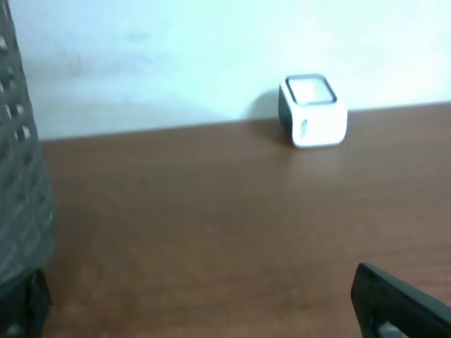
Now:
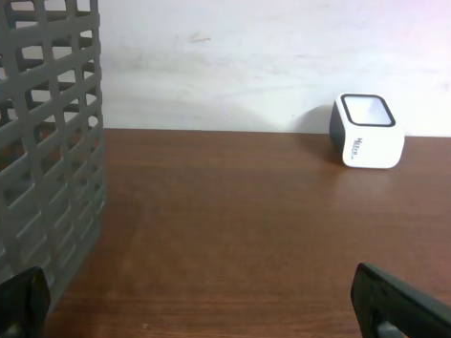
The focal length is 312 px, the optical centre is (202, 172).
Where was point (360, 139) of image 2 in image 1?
[306, 120]
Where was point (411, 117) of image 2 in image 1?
[353, 93]
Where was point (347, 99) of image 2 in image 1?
[291, 81]
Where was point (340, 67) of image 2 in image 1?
[280, 51]
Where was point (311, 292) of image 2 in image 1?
[269, 274]
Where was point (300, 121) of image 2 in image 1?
[251, 108]
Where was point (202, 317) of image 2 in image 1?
[163, 317]
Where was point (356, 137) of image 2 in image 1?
[303, 119]
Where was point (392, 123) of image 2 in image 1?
[334, 100]
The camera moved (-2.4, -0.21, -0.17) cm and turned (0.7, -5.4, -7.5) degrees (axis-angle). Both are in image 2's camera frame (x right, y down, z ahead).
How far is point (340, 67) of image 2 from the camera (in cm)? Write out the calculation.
Match in image 1: (280, 51)
Lens distortion: small
With the camera's turn undone = (280, 51) rotated by (-0.7, 5.4, 7.5) degrees = (327, 65)
Parallax in x = 327 - 340 = -13 px
Pixels from centre = 327 - 202 = 125 px
Depth = (focal length · move right - pixels from centre · move ahead) / parallax = (312 · (-2.4) - 125 · (-0.17)) / (-13) = (-748.8 - (-21.25)) / (-13) = -727.55 / (-13) = 56.0 cm
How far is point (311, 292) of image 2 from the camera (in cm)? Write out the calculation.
Match in image 1: (269, 274)
Lens distortion: small
With the camera's turn undone = (269, 274) rotated by (-0.7, 5.4, 7.5) degrees = (286, 291)
Parallax in x = 286 - 311 = -25 px
Pixels from centre = 286 - 202 = 84 px
Depth = (focal length · move right - pixels from centre · move ahead) / parallax = (312 · (-2.4) - 84 · (-0.17)) / (-25) = (-748.8 - (-14.28)) / (-25) = -734.52 / (-25) = 29.4 cm
